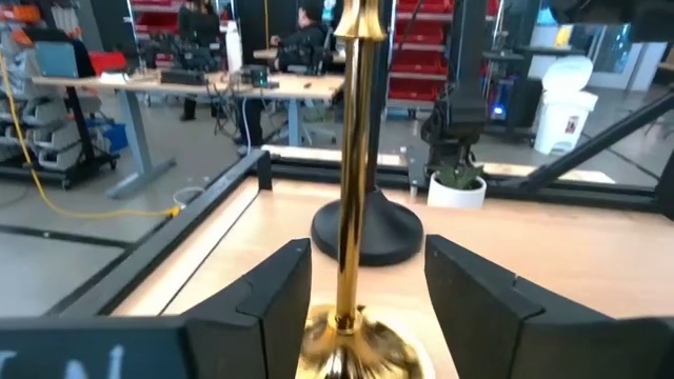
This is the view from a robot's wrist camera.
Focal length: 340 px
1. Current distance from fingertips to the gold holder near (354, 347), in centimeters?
Roughly 3.4 centimeters.
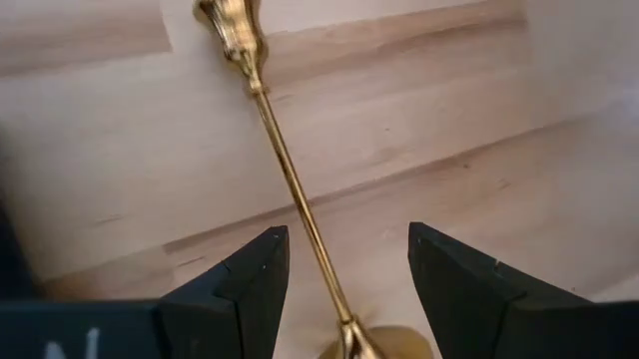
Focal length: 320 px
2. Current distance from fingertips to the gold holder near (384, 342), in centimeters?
Roughly 12.2 centimeters.
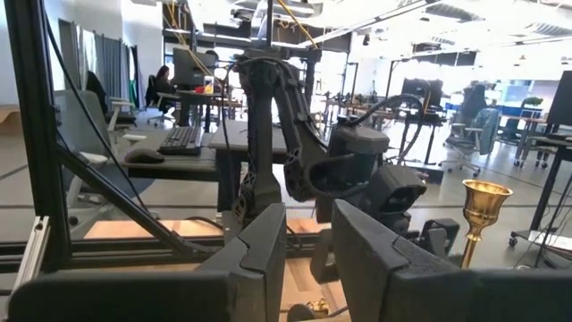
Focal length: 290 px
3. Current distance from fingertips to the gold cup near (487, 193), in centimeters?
Roughly 17.6 centimeters.
